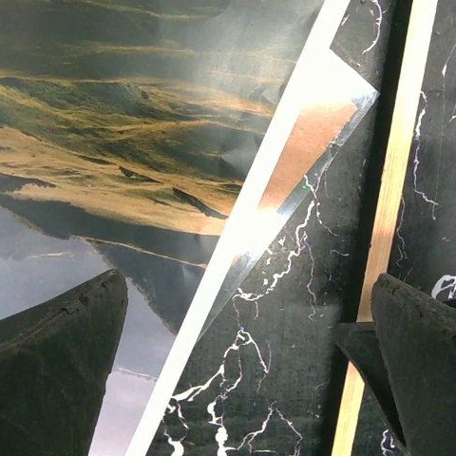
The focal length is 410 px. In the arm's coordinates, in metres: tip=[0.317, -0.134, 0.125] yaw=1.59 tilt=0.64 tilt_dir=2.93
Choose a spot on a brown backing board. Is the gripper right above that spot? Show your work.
Brown backing board: pixel (347, 415)
Going straight down, the gripper lands at: (221, 217)
Offset right in the image ≈ 0.087 m
Offset up in the image ≈ -0.147 m
Image right, in the arm's axes = (cos(yaw), sin(yaw)) = (cos(1.59), sin(1.59)) = (-0.019, 1.000)
Image up, in the arm's axes = (-sin(yaw), cos(yaw)) = (-1.000, -0.019)
Move = offset right · image right + offset up · image up = 0.087 · (-0.019, 1.000) + (-0.147) · (-1.000, -0.019) = (0.145, 0.090) m
Target = tip + move = (0.317, -0.134) + (0.145, 0.090) = (0.462, -0.044) m
Distance to move = √(0.145² + 0.090²) = 0.171 m
Lined up (within 0.02 m)? 0.171 ≥ 0.02, so no
